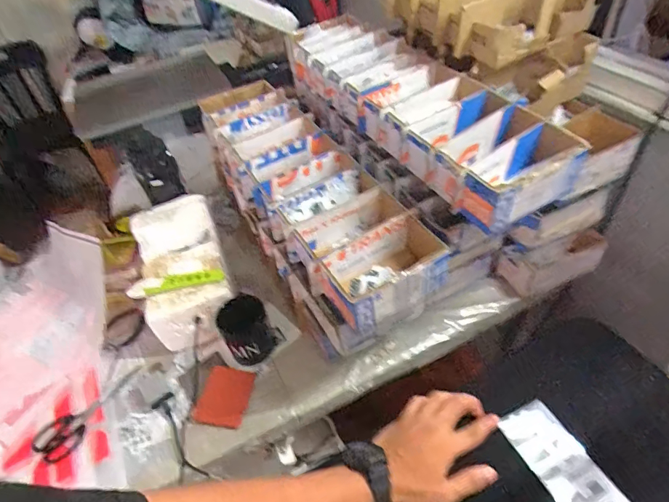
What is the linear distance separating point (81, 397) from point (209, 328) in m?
0.244

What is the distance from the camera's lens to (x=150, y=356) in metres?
0.771

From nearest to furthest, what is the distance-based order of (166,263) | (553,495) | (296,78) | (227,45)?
(553,495)
(166,263)
(296,78)
(227,45)

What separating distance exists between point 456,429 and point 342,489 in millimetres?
150

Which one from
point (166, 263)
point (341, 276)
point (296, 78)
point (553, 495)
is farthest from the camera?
point (296, 78)

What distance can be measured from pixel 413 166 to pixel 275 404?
1.441 feet

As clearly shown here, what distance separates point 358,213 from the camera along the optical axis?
0.666 metres

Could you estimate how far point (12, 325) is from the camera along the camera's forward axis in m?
0.846

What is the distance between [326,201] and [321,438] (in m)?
0.451

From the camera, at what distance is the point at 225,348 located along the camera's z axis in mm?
788

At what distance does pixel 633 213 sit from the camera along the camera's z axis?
2.408ft

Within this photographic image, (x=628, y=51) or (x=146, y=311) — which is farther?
(x=628, y=51)

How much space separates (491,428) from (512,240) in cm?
34.7

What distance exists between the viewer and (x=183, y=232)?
2.682 ft

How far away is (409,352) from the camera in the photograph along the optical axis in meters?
0.724

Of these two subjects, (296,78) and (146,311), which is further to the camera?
(296,78)

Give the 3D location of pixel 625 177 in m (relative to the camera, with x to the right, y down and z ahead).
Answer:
(0.478, -0.121, 0.704)

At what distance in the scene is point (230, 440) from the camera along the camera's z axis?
65.4 cm

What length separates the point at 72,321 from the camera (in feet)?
2.717

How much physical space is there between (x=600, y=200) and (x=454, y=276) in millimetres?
268

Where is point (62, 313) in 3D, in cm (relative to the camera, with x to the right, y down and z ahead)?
(-53.4, 12.2, 84.3)

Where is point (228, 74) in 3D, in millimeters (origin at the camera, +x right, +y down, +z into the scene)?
(-393, -656, 1592)

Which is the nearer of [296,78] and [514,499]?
[514,499]
